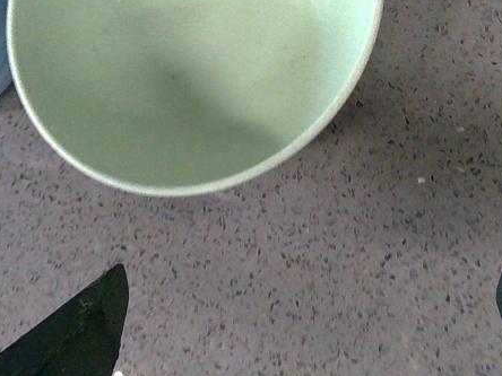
- Compute the displacement from the fingertips to the green bowl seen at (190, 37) in the end-effector frame.
- 4.3 centimetres left, 2.1 centimetres up, 13.8 centimetres forward
